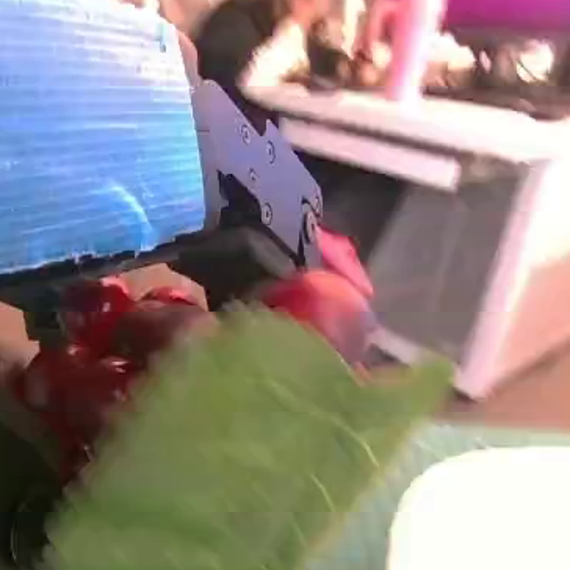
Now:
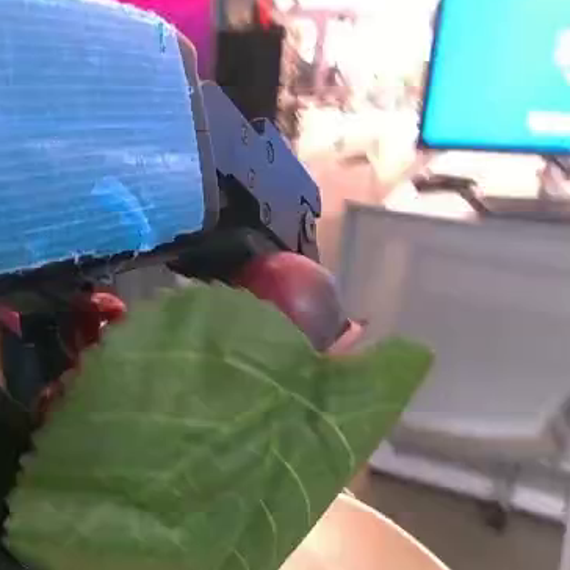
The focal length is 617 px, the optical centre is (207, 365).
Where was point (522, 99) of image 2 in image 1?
out of view
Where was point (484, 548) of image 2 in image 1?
out of view
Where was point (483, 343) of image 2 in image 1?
out of view
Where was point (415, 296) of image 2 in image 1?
out of view
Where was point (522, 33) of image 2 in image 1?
out of view
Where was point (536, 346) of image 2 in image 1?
out of view
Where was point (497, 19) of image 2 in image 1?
out of view
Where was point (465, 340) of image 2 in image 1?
out of view
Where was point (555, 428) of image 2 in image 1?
out of view
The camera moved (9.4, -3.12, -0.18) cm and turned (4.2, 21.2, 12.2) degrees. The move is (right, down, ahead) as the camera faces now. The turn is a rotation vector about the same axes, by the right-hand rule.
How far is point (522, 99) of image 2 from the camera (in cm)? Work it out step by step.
In image 1: out of view, so can't triangulate
Depth by eye ≈ 116.6 cm
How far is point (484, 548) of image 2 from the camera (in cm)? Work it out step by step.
In image 1: out of view, so can't triangulate
Depth by eye ≈ 148.3 cm
